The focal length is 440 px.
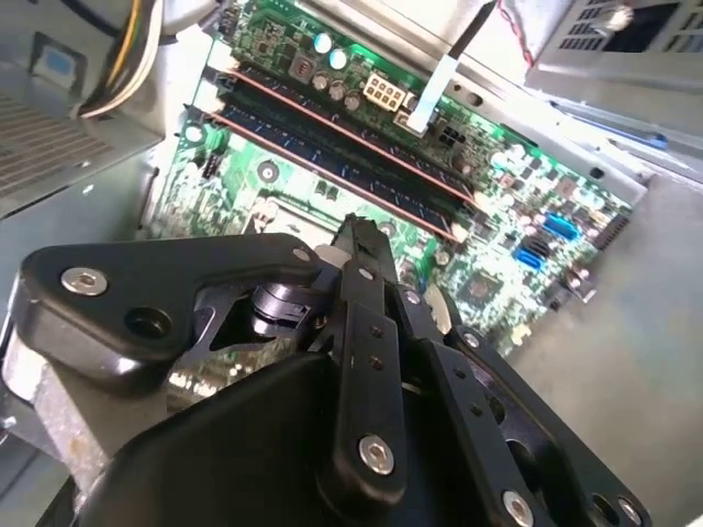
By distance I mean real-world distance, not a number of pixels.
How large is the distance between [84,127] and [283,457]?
0.686 ft

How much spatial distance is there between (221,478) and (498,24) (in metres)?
0.240

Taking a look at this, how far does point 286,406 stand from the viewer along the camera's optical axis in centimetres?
7.2

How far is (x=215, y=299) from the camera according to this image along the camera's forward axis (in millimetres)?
90

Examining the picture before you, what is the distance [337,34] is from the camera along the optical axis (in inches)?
8.26

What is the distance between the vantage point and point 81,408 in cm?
6.0

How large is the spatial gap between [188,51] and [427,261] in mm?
174

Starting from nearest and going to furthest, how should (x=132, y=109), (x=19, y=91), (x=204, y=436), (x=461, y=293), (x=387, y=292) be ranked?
(x=204, y=436) → (x=387, y=292) → (x=19, y=91) → (x=132, y=109) → (x=461, y=293)

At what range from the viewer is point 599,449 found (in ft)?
0.685

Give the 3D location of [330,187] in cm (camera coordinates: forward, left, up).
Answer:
(24.5, 1.1, 4.3)

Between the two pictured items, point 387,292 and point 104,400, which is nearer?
point 104,400

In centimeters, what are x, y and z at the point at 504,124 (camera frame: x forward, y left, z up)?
(23.7, -8.5, 7.6)

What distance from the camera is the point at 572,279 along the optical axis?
0.259 m

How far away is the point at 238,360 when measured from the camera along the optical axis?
0.306 m

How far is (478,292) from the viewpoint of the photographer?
275mm

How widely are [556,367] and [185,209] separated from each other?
0.238 m

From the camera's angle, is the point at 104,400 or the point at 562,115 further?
the point at 562,115

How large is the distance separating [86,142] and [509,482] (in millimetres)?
214

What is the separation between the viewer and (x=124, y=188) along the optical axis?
0.718 feet

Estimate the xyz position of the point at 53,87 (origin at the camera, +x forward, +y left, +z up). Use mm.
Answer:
(230, 159, 94)

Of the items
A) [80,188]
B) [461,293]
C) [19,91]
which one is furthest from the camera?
[461,293]

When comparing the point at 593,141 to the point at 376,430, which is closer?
the point at 376,430

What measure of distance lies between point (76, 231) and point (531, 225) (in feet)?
0.761
